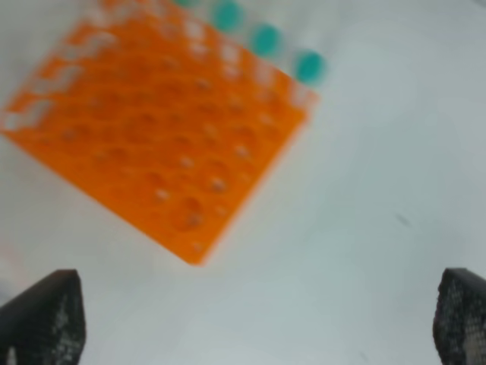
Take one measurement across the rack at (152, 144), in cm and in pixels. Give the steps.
True span ≈ 19.1 cm
Edge pixels: (58, 45), (256, 182)
Span in the image = √((256 - 58)² + (182 - 45)²) = 241 px
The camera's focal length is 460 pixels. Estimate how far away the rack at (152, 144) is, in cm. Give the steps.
Depth = focal length × true span / span in the image = 460 × 19.1 / 241 = 36.5 cm
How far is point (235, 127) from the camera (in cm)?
37.4
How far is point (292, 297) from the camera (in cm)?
39.9
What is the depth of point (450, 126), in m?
0.430
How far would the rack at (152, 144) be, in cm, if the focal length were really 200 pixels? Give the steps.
Depth = focal length × true span / span in the image = 200 × 19.1 / 241 = 15.9 cm
